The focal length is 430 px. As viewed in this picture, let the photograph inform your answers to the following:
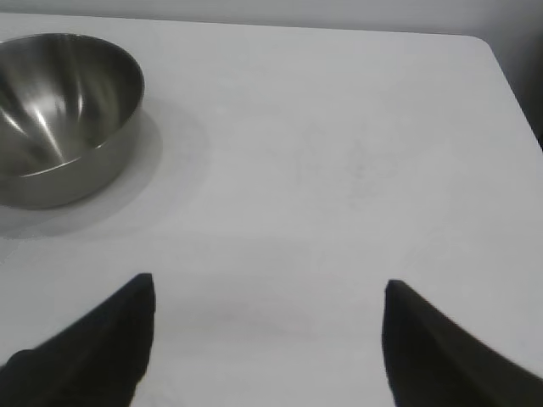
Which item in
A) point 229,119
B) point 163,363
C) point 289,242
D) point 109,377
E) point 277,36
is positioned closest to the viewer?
point 109,377

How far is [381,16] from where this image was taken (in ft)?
2.223

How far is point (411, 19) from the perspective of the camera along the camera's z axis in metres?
0.676

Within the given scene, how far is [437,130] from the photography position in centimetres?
50.8

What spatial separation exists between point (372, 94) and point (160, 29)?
0.342 m

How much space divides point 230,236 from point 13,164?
24.5 centimetres

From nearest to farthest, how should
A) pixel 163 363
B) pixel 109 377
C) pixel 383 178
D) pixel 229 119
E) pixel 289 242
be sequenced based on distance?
pixel 109 377 < pixel 163 363 < pixel 289 242 < pixel 383 178 < pixel 229 119

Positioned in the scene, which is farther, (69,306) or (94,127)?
(94,127)

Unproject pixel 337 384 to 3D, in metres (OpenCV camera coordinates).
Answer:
(0.046, 0.140, 0.322)

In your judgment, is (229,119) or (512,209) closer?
(512,209)

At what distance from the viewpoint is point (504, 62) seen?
71.1cm

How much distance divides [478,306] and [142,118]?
0.411 m

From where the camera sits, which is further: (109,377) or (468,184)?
(468,184)

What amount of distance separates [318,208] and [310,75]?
0.230m

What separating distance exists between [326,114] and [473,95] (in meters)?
0.191

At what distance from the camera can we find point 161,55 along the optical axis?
619 mm

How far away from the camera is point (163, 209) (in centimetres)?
43.2

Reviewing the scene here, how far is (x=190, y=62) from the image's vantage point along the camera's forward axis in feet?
1.991

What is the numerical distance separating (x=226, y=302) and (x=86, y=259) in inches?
5.37

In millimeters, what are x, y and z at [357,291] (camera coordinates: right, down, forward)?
(71, 83, 371)

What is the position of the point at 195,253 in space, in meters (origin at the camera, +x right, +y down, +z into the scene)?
(-0.072, 0.055, 0.398)

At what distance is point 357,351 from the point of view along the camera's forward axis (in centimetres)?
33.8

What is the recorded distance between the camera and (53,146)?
1.582ft
